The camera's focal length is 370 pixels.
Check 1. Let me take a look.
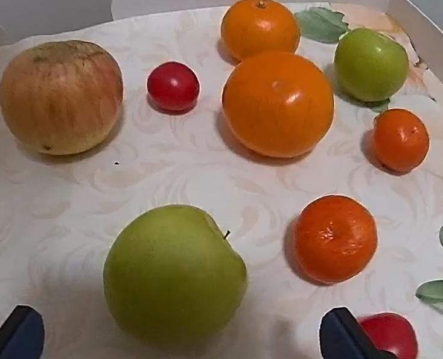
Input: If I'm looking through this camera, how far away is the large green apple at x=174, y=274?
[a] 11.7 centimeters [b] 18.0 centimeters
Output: [a] 11.7 centimeters
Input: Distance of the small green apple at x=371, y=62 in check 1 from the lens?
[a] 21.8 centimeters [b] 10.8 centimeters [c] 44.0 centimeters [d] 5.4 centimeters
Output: [a] 21.8 centimeters
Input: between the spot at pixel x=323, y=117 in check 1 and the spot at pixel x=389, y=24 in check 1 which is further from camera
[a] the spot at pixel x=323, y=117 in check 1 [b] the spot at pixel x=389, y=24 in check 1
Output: [b] the spot at pixel x=389, y=24 in check 1
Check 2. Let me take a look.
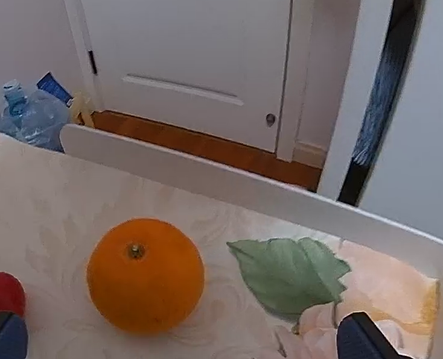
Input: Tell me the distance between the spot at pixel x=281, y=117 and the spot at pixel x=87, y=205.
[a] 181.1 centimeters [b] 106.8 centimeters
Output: [b] 106.8 centimeters
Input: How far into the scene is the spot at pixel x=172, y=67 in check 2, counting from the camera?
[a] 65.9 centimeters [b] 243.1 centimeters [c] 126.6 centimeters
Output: [c] 126.6 centimeters
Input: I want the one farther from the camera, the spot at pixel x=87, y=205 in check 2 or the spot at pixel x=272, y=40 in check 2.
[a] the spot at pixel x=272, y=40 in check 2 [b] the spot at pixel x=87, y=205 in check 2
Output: [a] the spot at pixel x=272, y=40 in check 2
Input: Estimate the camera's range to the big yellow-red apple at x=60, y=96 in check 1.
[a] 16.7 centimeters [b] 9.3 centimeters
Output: [a] 16.7 centimeters
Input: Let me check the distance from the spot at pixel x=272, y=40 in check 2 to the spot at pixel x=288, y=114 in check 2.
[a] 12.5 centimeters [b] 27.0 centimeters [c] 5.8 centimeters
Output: [b] 27.0 centimeters
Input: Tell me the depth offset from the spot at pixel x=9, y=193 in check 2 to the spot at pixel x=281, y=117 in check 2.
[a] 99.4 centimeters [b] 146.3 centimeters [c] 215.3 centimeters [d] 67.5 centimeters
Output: [a] 99.4 centimeters
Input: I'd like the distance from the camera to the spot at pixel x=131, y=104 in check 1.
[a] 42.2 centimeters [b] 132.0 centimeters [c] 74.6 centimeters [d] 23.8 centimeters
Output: [d] 23.8 centimeters
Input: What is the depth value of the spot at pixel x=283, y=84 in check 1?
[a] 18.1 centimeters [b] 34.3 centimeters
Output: [a] 18.1 centimeters
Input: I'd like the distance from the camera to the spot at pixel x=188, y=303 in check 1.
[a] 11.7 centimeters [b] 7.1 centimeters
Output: [a] 11.7 centimeters
